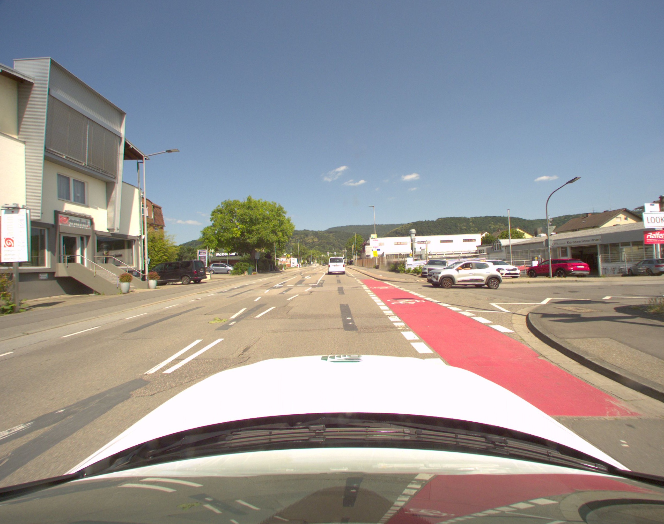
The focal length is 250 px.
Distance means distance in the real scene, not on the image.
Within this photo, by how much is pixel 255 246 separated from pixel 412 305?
35829mm

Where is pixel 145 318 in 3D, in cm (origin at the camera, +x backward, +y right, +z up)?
(-810, -588, -176)

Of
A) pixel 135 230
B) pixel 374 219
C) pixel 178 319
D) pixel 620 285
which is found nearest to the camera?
pixel 178 319

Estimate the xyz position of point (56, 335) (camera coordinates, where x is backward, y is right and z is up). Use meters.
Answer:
(-6.64, -7.07, -1.86)

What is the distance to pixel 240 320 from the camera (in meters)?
6.78

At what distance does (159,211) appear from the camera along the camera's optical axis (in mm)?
47510

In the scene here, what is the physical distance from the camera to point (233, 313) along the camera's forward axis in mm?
7716

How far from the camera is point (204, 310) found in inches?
350

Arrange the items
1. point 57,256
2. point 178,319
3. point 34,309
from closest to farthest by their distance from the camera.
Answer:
1. point 178,319
2. point 34,309
3. point 57,256

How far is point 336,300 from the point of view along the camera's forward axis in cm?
947

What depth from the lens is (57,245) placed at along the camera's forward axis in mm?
15195

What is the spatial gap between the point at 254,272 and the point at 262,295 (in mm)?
24063

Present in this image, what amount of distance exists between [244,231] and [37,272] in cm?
2086

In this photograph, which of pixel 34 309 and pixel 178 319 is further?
pixel 34 309

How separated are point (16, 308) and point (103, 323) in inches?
226

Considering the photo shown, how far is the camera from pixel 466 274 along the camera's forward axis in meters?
12.8

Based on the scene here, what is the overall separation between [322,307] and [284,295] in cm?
392

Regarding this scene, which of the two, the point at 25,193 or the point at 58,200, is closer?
the point at 25,193

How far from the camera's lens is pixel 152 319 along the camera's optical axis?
7.57 m

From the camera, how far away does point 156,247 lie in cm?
2333

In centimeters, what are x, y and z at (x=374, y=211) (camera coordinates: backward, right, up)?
(-3682, 628, 743)

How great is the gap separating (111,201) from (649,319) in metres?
26.7

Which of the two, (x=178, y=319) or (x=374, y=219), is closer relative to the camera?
(x=178, y=319)
